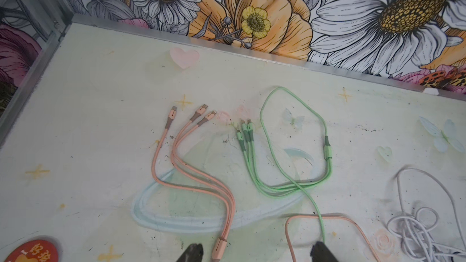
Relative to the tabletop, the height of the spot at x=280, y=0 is eighty-nine millimetres.
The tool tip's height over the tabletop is one hundred eighty-one millimetres.
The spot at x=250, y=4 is sixty-nine millimetres above the tabletop.
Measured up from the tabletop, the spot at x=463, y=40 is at one hundred six millimetres.
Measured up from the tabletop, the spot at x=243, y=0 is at seventy-three millimetres.
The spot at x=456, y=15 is one hundred forty-two millimetres above the tabletop.
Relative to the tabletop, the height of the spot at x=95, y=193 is zero millimetres.
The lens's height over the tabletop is two hundred eighty-five millimetres.
